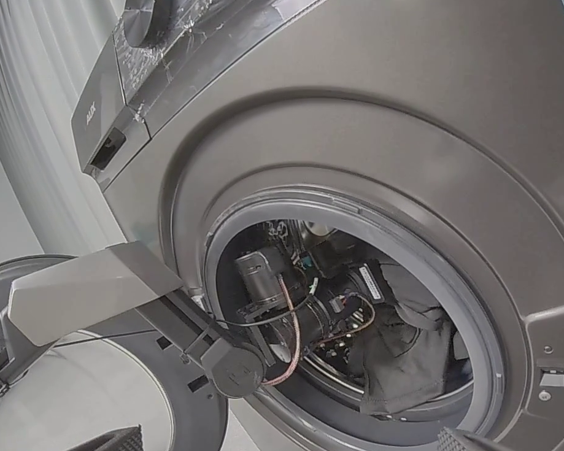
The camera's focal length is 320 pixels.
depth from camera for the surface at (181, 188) 311 millimetres.
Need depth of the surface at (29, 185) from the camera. 2501 millimetres.
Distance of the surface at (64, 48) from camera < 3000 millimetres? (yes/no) Yes.
